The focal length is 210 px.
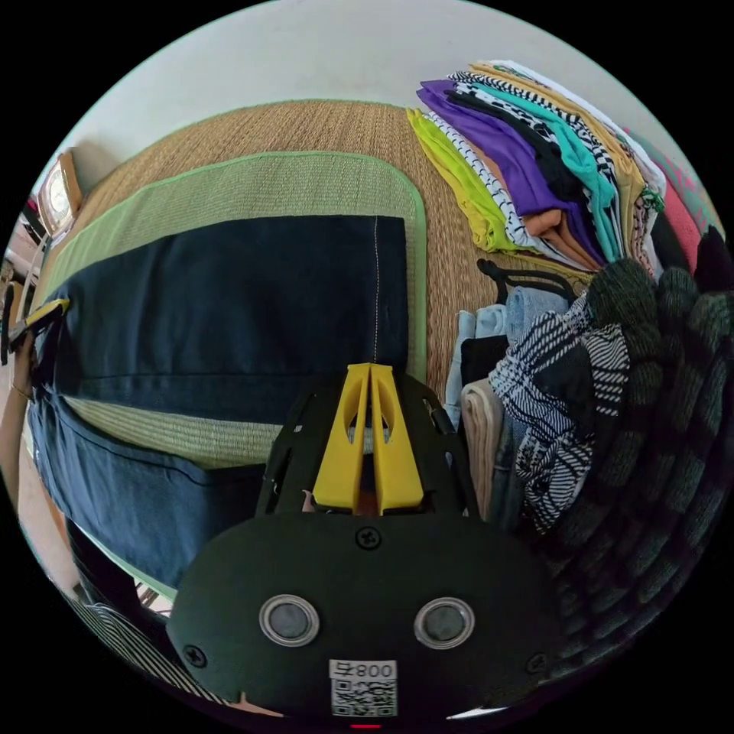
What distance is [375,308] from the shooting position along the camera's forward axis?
0.19 metres

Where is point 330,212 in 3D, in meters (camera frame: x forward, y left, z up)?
(0.186, 0.040, 0.170)

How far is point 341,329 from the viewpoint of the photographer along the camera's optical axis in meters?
0.18

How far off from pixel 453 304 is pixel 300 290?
14.7 centimetres

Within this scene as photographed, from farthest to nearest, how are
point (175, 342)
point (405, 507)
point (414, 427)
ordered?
1. point (175, 342)
2. point (414, 427)
3. point (405, 507)

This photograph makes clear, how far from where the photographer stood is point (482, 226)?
194mm

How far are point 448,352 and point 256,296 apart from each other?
185 millimetres

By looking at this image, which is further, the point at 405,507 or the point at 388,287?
the point at 388,287

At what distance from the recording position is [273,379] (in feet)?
0.56

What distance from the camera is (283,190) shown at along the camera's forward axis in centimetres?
18.0

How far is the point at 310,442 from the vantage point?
0.246 ft

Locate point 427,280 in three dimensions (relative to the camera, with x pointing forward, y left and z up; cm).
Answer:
(19.9, -5.8, 9.4)

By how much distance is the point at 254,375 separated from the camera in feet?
0.56

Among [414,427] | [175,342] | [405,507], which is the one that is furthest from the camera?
[175,342]

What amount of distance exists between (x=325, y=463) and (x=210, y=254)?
0.767 feet

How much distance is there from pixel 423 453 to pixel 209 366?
19.0cm

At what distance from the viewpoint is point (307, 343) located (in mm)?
177

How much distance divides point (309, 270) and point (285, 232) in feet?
0.18

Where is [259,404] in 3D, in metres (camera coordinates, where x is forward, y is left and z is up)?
(0.170, 0.093, -0.025)

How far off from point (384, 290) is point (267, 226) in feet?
0.46

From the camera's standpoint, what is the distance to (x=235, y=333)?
16.8 centimetres

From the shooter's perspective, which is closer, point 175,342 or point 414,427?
point 414,427
